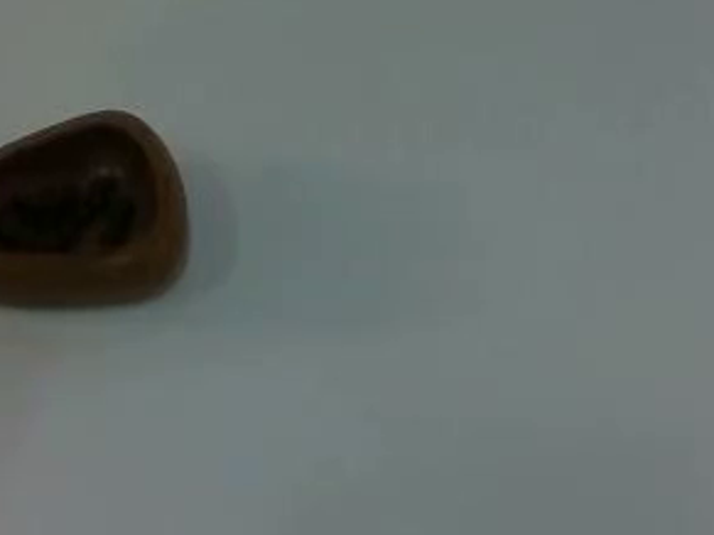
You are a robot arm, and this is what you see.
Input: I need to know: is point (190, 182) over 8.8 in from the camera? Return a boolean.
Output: True
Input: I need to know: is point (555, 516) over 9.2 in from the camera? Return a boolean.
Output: True
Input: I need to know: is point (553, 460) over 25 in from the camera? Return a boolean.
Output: False
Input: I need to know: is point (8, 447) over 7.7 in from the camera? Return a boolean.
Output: True
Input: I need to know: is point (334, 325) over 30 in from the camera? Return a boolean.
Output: False
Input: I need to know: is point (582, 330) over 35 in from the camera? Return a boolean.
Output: False
